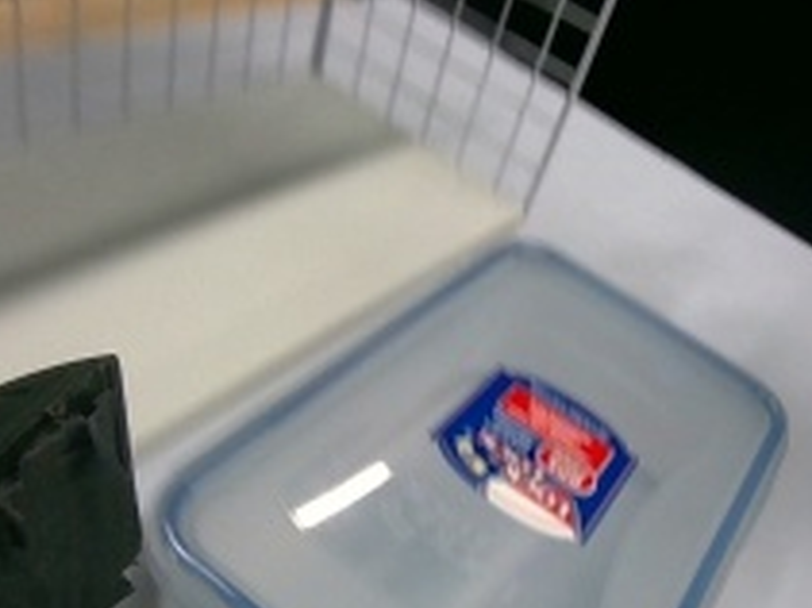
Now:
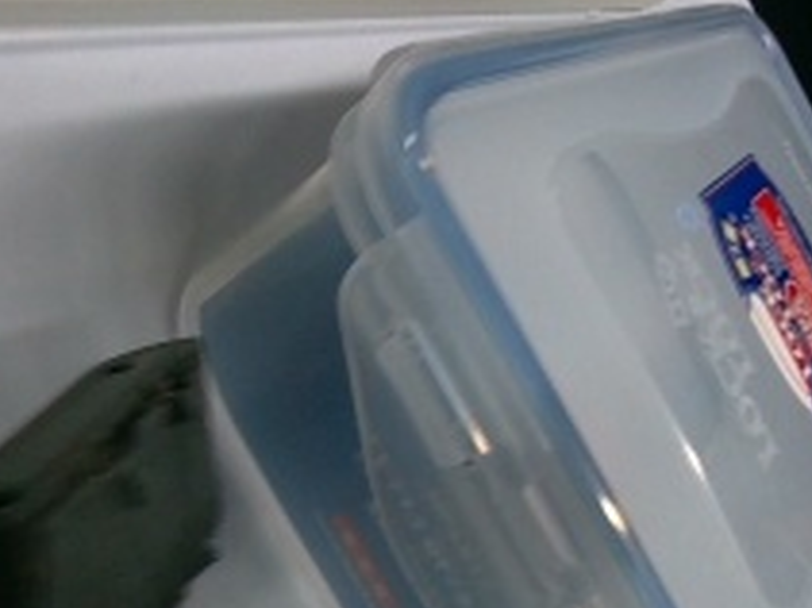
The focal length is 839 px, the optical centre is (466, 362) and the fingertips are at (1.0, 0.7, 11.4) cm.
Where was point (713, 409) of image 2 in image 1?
[449, 584]
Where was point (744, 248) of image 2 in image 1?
[481, 449]
